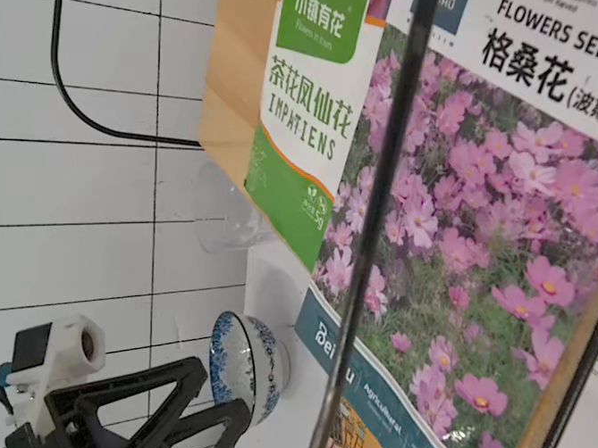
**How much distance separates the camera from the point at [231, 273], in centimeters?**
Depth: 80.6 centimeters.

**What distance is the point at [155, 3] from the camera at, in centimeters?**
The point at [155, 3] sits about 71.1 centimeters away.

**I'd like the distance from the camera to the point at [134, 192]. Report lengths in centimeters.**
Its depth is about 73.4 centimeters.

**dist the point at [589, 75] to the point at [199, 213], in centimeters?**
The distance is about 65.2 centimeters.

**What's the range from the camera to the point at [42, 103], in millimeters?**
I'd say 678 millimeters.

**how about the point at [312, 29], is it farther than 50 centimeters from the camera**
nope

